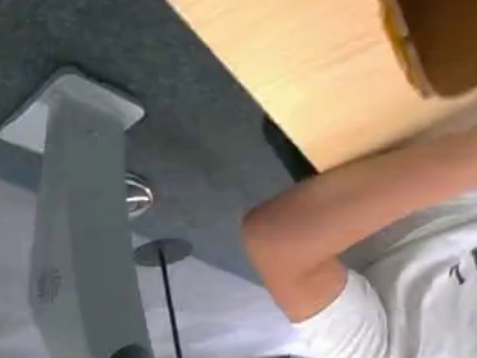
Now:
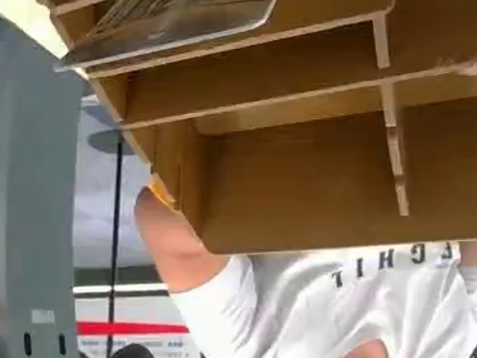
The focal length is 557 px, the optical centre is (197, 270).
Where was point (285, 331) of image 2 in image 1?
[422, 344]
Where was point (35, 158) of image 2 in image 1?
[98, 264]
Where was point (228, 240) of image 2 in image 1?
[471, 84]
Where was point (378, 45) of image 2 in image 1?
out of view
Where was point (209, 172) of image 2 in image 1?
[419, 32]
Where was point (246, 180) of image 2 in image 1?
[467, 22]
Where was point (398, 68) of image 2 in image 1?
out of view
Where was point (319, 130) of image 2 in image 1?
out of view
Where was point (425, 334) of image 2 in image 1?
out of view
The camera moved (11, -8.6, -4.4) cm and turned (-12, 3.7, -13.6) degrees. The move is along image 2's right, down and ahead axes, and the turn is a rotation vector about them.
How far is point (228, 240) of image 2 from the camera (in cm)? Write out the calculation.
Same point in image 1: (471, 84)
Lens distortion: small
Corrected for the turn = (471, 84) rotated by (12, -3.7, 13.6) degrees = (500, 25)
Parallax in x = 500 - 228 = 272 px
Pixels from centre = 500 - 197 = 303 px
Depth = (focal length * move right - pixels from centre * move ahead) / parallax = (557 * 11 - 303 * (-4.4)) / 272 = (6127 - (-1333.2)) / 272 = 7460.2 / 272 = 27.4 cm
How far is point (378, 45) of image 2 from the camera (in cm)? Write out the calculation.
Same point in image 1: out of view, so can't triangulate
Depth by eye ≈ 16.9 cm
